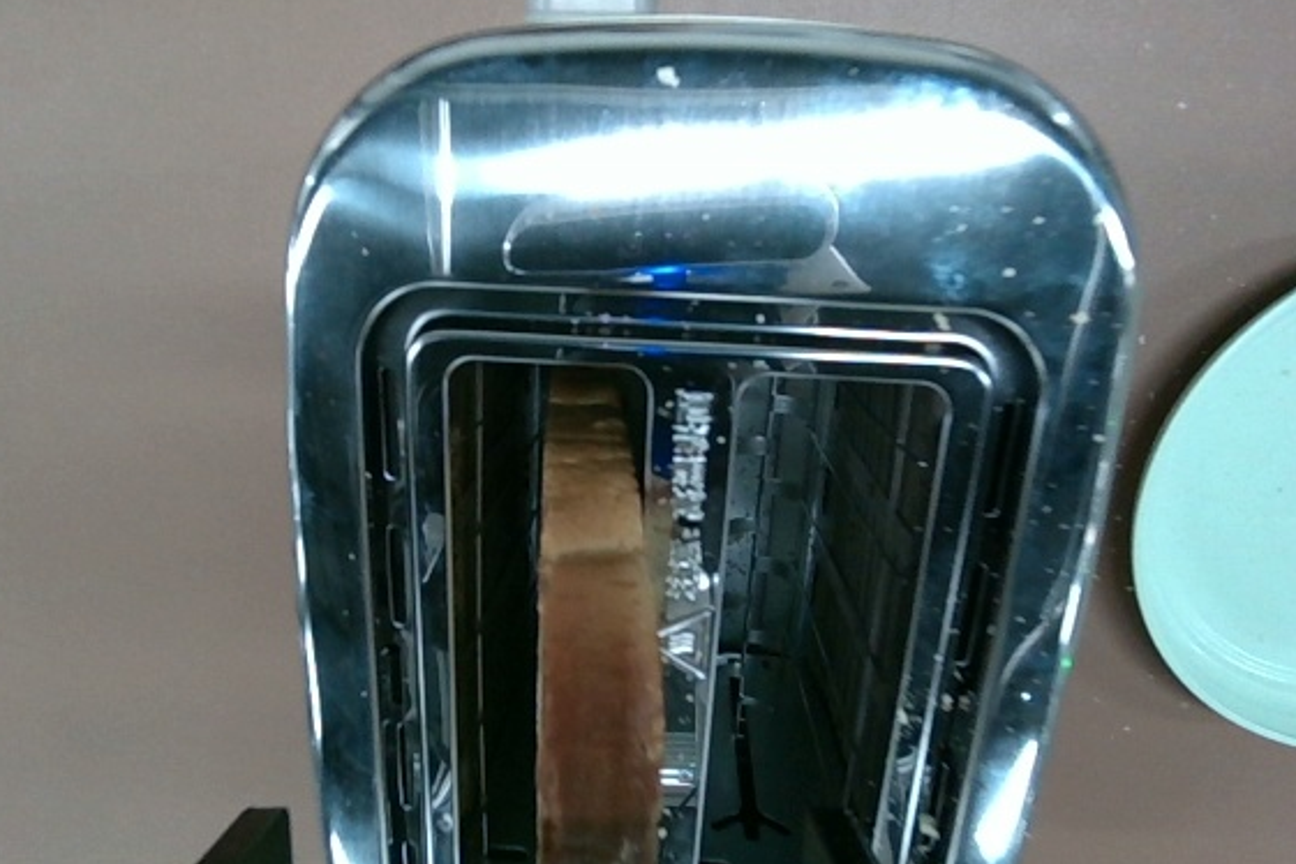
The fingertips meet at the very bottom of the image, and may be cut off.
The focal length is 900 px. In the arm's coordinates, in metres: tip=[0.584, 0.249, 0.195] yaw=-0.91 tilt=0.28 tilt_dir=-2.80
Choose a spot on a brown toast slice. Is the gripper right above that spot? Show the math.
Brown toast slice: at (599, 714)
Going straight down, the gripper lands at: (549, 828)
Gap right in the image ~ 0.011 m
Gap up in the image ~ 0.039 m
Image right, in the arm's axes = (cos(yaw), sin(yaw)) = (cos(-0.91), sin(-0.91)) = (0.614, -0.790)
Image up, in the arm's axes = (-sin(yaw), cos(yaw)) = (0.790, 0.614)
Move = gap right * image right + gap up * image up = 0.011 * (0.614, -0.790) + 0.039 * (0.790, 0.614) = (0.038, 0.015) m
Goal = tip + move = (0.584, 0.249) + (0.038, 0.015) = (0.622, 0.264) m
Distance to move = sqrt(0.038**2 + 0.015**2) = 0.041 m
Lined up (within 0.02 m)? 0.041 >= 0.02, so no
